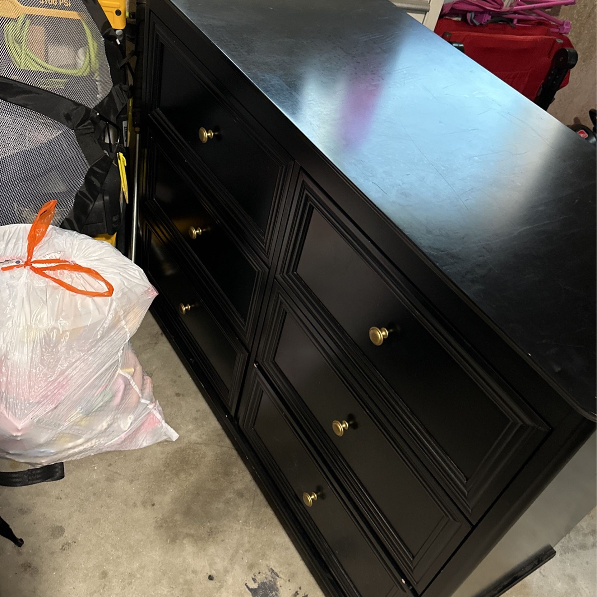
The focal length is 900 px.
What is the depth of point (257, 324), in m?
2.134
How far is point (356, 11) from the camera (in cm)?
219.6
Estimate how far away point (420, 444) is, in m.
1.763
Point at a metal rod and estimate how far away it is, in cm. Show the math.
Position in the image: (134, 204)
Endpoints: (132, 260), (138, 130)
Apparent span = sqrt((138 - 132)^2 + (260 - 130)^2) = 130 px
Physical span ≈ 37.7 cm
Depth = focal length * physical span / apparent span = 900 * 37.7 / 130 = 261.0 cm
